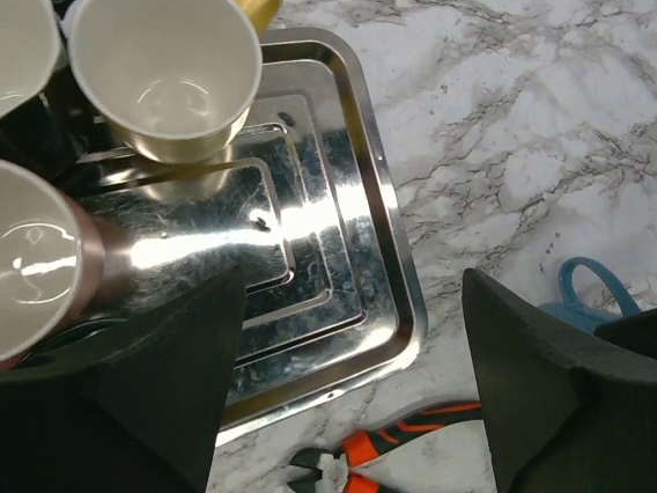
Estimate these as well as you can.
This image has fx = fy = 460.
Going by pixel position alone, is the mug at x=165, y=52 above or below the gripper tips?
above
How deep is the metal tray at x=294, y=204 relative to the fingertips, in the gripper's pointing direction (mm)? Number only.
135
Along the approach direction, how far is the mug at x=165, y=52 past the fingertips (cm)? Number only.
15.0
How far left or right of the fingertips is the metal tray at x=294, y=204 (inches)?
left by 2.0
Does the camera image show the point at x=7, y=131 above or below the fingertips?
above
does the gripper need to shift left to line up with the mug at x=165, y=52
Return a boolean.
true
